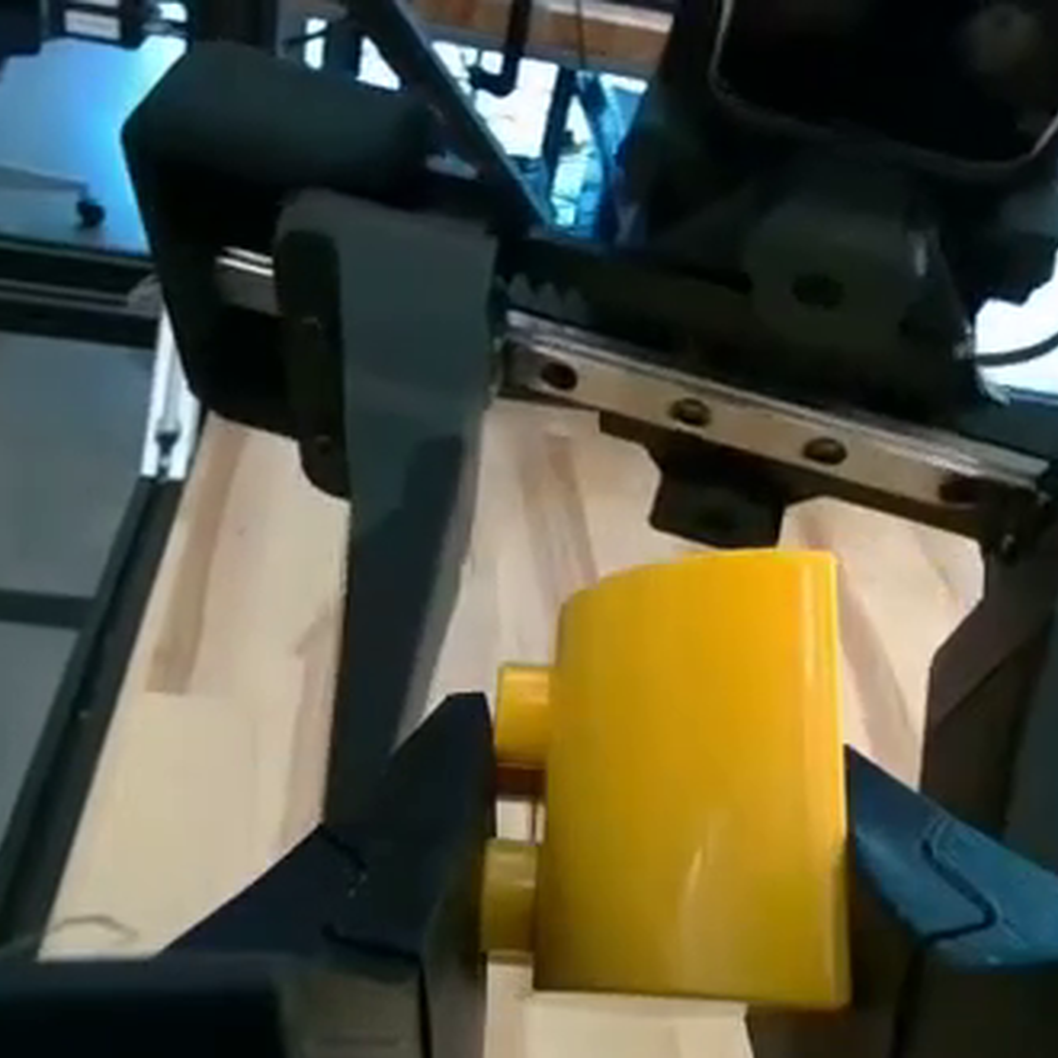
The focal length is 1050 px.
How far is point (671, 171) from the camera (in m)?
0.14
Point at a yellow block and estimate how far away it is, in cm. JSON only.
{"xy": [690, 780], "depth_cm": 7.2}
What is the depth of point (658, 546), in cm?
50.1
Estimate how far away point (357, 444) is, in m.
0.13
